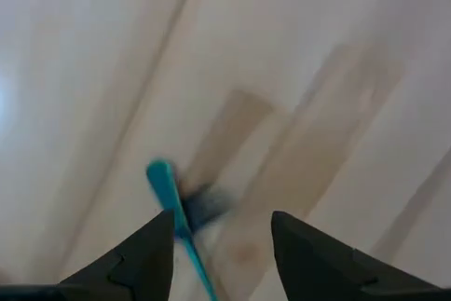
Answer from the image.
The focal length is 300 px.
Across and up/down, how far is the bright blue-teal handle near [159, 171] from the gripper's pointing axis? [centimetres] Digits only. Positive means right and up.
(-3.8, -2.1)
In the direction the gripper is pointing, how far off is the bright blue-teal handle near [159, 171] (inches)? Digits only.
4.4
